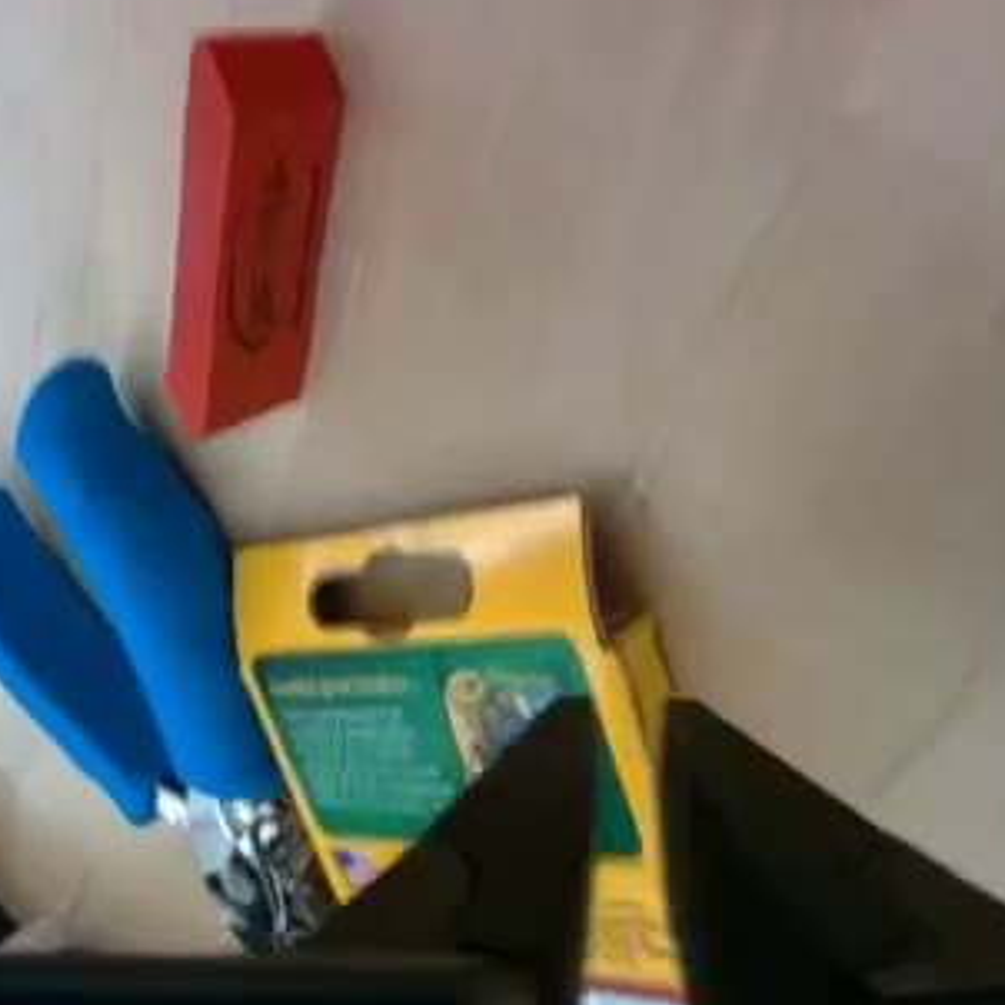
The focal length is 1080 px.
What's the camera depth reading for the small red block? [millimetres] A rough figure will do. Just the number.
131

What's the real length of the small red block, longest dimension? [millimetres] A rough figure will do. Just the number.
48

